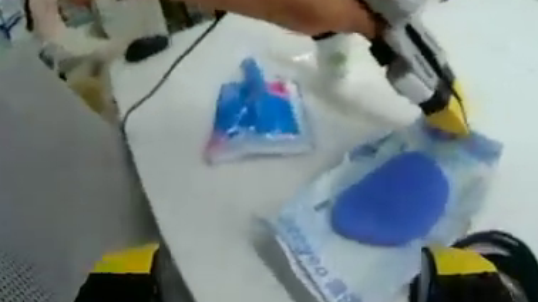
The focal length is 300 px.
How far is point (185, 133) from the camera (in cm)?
34.5
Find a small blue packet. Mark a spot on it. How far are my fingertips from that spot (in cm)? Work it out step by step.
Where the fingertips would meet: at (315, 241), depth ≈ 12.8 cm
Small blue packet: at (261, 116), depth ≈ 30.0 cm
Forward = object depth - fingertip depth = 30.0 - 12.8 = 17.2 cm
Right of the fingertips ≈ -4.1 cm
Down from the fingertips ≈ -5.8 cm
Straight-line distance = √(forward² + right² + down²) = √(17.2² + (-4.1)² + (-5.8)²) = 18.6 cm
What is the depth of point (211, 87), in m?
0.420
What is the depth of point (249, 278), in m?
0.201
